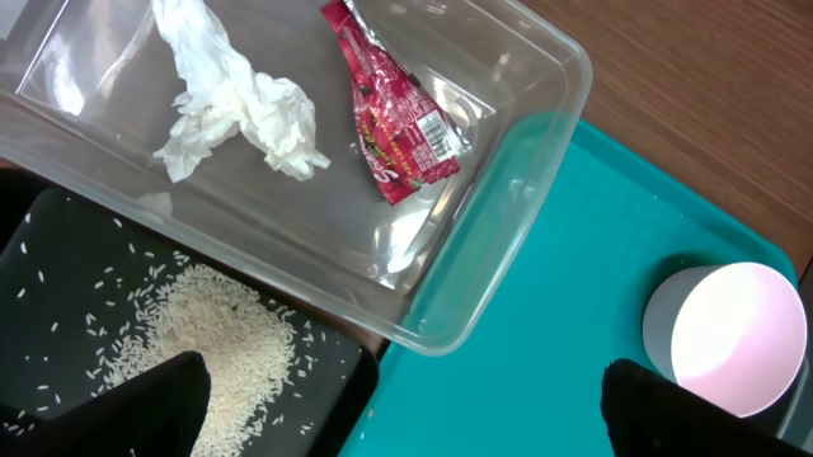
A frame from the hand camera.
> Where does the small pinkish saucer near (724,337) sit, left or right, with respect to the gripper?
right
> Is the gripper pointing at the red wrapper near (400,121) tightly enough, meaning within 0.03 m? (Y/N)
Y
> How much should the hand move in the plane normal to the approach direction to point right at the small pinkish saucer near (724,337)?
right: 0.273 m / down: 0.165 m
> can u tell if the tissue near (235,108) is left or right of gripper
left
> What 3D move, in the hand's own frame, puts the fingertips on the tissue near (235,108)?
left: 0.102 m / up: 0.030 m / forward: 0.181 m
